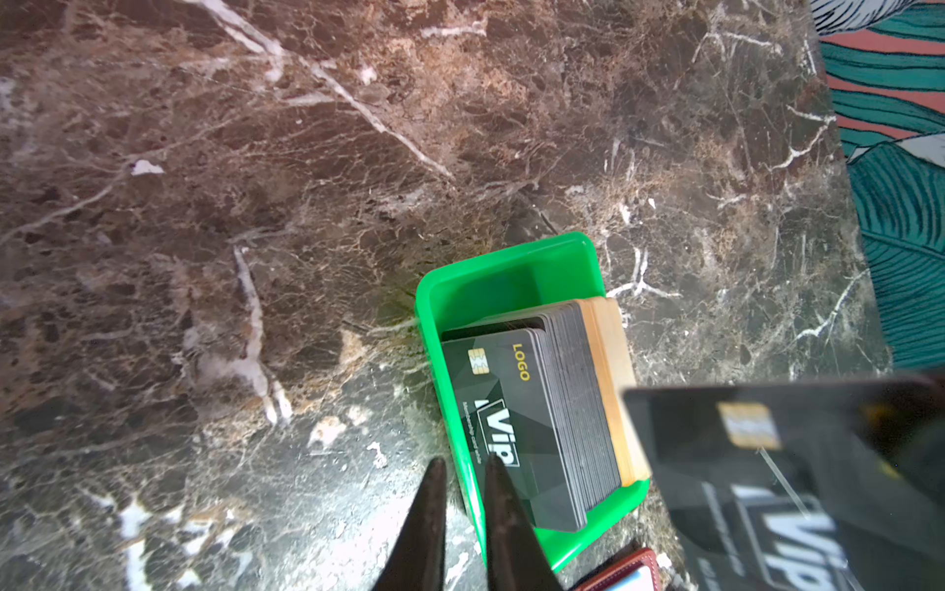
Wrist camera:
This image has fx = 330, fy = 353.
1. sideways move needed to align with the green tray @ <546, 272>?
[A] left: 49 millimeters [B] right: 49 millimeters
B
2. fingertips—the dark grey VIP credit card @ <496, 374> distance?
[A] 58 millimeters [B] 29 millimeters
A
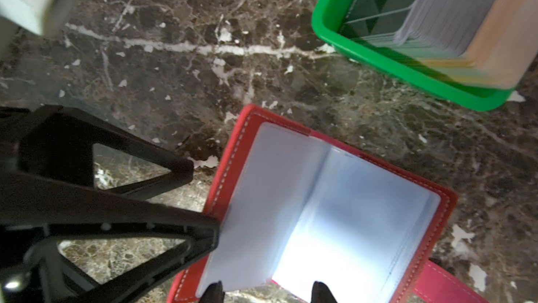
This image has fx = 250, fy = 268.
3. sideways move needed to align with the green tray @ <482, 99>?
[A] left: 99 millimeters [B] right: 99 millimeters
B
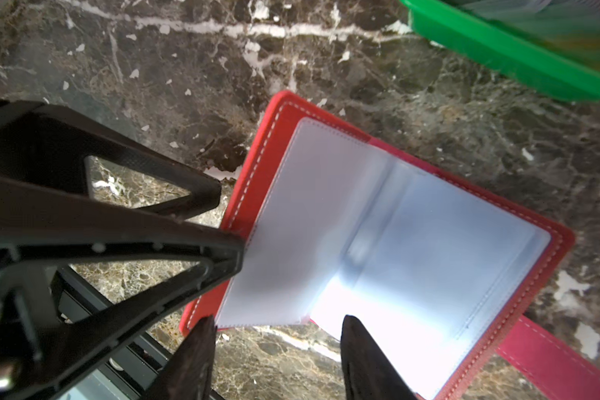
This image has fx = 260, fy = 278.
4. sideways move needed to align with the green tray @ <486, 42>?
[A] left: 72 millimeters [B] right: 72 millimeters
B
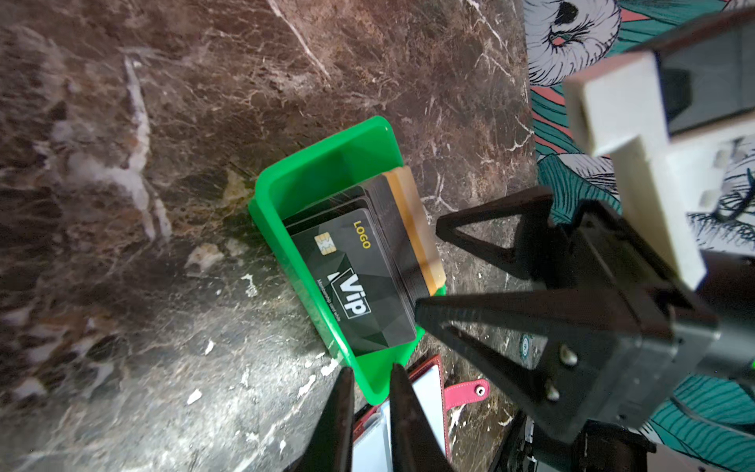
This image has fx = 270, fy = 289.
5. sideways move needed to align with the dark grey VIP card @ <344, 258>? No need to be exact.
Left: 12 millimeters.
